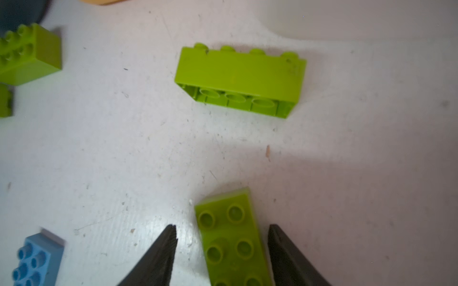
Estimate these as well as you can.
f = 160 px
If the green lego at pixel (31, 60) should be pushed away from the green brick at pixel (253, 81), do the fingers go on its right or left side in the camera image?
right
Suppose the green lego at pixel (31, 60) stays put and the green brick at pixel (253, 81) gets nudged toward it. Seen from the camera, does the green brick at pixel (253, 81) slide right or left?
left
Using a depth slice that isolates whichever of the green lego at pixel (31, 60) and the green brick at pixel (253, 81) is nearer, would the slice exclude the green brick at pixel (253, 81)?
no
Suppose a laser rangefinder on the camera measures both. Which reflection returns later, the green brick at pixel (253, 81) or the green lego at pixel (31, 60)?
the green lego
